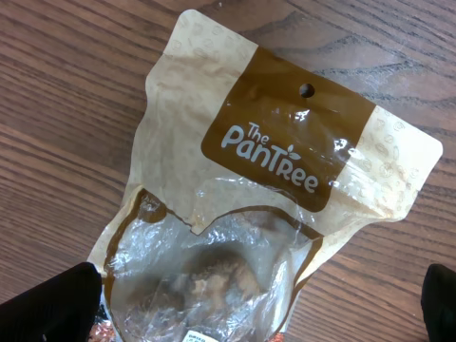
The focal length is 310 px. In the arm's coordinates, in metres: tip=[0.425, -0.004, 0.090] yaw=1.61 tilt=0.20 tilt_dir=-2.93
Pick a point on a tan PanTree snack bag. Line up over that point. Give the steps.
Tan PanTree snack bag: pixel (276, 162)
Spot straight below the gripper: (260, 204)
Offset right in the image ≈ 0.008 m
Offset up in the image ≈ 0.023 m
Image right, in the arm's axes = (cos(yaw), sin(yaw)) = (cos(1.61), sin(1.61)) = (-0.039, 0.999)
Image up, in the arm's axes = (-sin(yaw), cos(yaw)) = (-0.999, -0.039)
Move = offset right × image right + offset up × image up = 0.008 × (-0.039, 0.999) + 0.023 × (-0.999, -0.039) = (-0.023, 0.007) m
Target = tip + move = (0.425, -0.004) + (-0.023, 0.007) = (0.402, 0.003) m
Length of the move = √((-0.023)² + 0.007²) = 0.024 m
Already lined up (within 0.02 m)? 0.024 ≥ 0.02, so no
